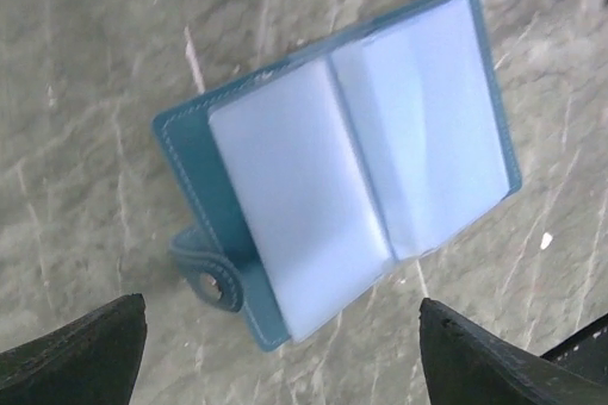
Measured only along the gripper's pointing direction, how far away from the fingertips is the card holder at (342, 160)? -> around 73 mm
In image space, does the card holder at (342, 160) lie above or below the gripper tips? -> above
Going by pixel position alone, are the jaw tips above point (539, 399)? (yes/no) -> yes
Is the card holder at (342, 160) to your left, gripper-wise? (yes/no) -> no
